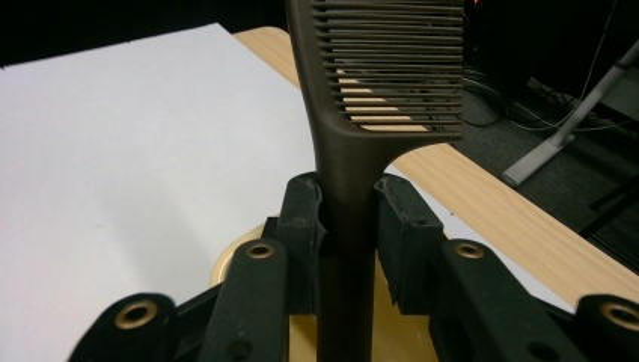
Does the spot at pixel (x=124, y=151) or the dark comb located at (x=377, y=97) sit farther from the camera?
spot at pixel (x=124, y=151)
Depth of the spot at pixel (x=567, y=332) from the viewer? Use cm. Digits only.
6
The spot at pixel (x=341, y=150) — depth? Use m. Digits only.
0.09
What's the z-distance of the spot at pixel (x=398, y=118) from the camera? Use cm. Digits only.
10
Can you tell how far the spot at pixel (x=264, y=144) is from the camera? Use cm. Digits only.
31
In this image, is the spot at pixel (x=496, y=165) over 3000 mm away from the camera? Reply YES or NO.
NO
